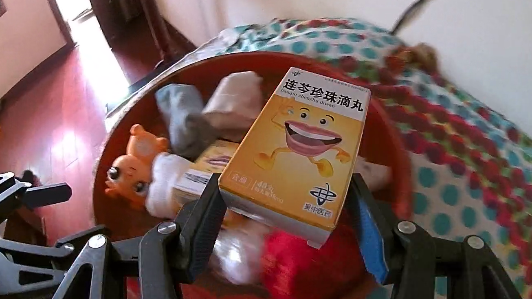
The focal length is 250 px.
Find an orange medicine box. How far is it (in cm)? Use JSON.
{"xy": [288, 175], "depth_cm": 9.7}
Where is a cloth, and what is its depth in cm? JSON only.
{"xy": [234, 107], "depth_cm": 24.5}
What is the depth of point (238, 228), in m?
0.174
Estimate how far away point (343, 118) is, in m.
0.115
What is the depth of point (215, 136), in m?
0.258
